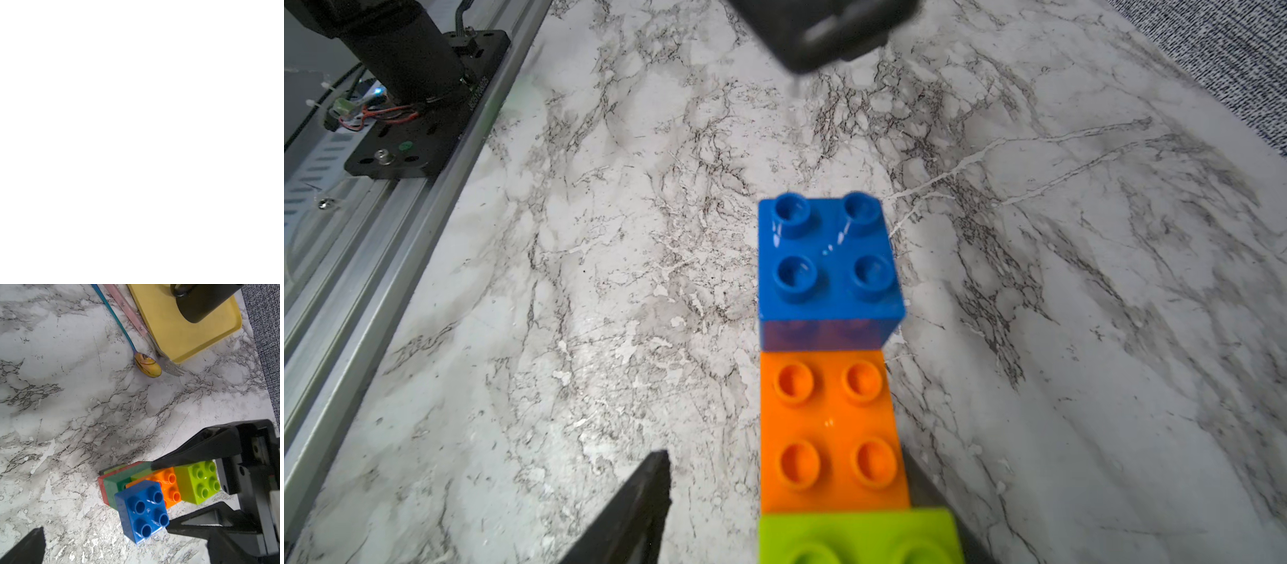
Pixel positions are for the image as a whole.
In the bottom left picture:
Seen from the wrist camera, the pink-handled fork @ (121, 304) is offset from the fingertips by 2 mm to the left.
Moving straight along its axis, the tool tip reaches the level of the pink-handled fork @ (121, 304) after 294 mm.
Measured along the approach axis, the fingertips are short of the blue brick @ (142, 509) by 36 mm.
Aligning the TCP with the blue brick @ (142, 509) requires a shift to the right.
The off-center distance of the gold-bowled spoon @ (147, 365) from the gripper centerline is 41 mm to the right.
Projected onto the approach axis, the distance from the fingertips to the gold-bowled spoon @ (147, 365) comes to 255 mm.
